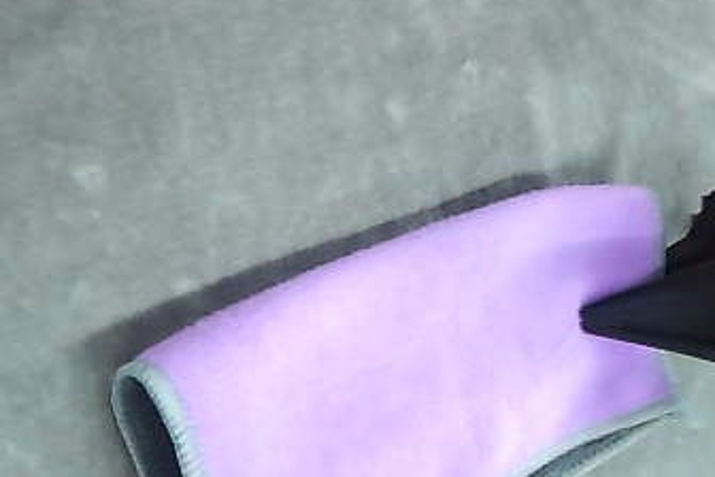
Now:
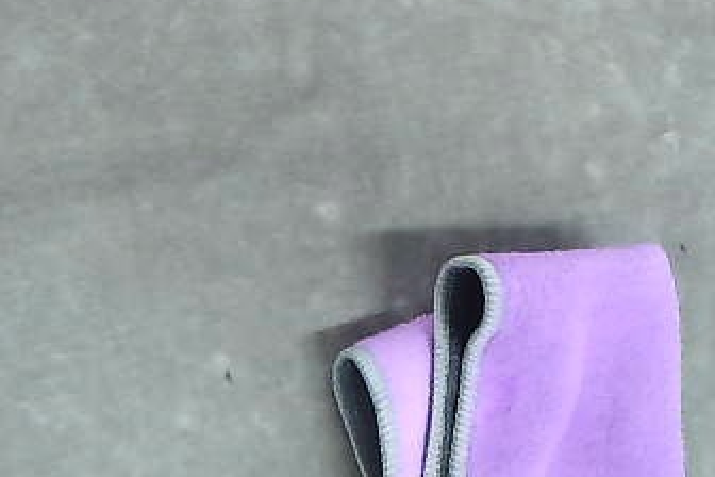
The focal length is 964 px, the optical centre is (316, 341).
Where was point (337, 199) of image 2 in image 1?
[100, 159]
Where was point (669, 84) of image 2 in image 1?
[468, 4]
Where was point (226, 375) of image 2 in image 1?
out of view
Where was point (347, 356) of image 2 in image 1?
[129, 374]
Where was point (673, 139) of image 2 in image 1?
[473, 69]
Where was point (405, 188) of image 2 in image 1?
[183, 141]
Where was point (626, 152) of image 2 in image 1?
[427, 86]
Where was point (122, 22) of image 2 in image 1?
out of view
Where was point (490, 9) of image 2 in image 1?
out of view
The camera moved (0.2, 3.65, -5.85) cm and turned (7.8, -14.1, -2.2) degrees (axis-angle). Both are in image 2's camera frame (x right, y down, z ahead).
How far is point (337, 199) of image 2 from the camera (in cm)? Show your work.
Same point in image 1: (100, 159)
Lens distortion: small
Corrected for the turn = (100, 159) rotated by (-7.8, 14.1, 2.2) degrees = (347, 292)
Parallax in y = 292 − 199 = 93 px
Pixels from centre = 292 − 341 = -49 px
Depth = (focal length × move down − pixels from centre × move ahead) ÷ parallax = (964 × 3.65 − (-49) × (-5.85)) ÷ 93 = (3518.6 − 286.65) ÷ 93 = 3231.95 ÷ 93 = 34.8 cm
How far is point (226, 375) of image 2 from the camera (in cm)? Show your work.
Same point in image 1: out of view, so can't triangulate
Estimated depth ≈ 31.6 cm
